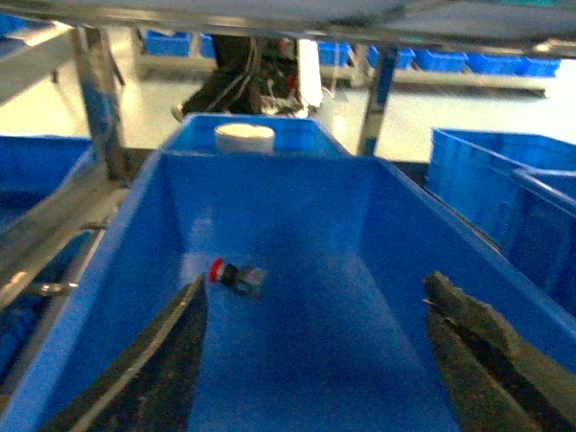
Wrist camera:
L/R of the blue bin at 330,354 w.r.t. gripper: Right
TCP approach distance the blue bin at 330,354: 231 millimetres
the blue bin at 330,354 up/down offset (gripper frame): Down 310 millimetres
